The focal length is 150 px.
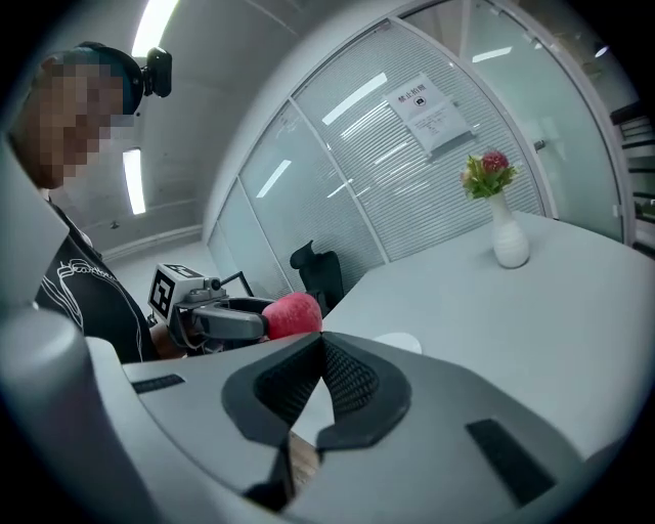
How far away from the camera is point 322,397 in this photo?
28.6cm

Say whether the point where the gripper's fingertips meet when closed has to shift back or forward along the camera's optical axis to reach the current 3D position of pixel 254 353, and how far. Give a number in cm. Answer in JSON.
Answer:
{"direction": "back", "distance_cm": 3.2}

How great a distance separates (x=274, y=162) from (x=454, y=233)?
1648 millimetres

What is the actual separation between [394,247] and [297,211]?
913mm

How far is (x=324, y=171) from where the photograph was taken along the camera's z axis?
3.680 feet

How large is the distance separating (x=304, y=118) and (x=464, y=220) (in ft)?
4.70

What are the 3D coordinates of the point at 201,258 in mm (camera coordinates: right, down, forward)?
(-2977, -28, 3081)

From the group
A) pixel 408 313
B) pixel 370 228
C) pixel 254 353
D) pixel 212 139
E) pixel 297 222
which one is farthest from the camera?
pixel 212 139

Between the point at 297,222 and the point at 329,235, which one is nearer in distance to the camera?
the point at 329,235

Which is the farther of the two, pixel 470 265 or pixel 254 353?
pixel 470 265

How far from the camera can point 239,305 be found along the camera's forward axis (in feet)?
0.72

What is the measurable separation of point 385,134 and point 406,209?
1.694 feet

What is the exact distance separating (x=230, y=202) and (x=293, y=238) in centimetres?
136.0

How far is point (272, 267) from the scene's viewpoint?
187.0cm

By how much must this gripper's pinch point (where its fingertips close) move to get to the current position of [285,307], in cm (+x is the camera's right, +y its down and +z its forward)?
(-3.8, -0.1, 5.4)

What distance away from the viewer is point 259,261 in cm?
200.9

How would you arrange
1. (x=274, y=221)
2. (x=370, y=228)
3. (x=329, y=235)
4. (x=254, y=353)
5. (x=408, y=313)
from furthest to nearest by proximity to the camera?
(x=274, y=221)
(x=329, y=235)
(x=370, y=228)
(x=408, y=313)
(x=254, y=353)

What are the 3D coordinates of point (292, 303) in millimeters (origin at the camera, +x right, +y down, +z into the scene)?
(-38, 48, 165)

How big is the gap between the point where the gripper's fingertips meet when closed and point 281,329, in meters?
0.06

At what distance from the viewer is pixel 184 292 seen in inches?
6.34

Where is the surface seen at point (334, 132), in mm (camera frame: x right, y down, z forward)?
(58, -962, 974)

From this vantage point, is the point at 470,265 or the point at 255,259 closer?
the point at 470,265

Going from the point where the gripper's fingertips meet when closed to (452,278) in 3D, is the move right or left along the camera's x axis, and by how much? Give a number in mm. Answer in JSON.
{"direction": "right", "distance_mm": 430}

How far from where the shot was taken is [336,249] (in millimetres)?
1293

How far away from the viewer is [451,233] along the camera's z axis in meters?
0.78

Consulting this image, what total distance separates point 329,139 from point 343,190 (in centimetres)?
43.0

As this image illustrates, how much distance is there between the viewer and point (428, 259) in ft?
2.34
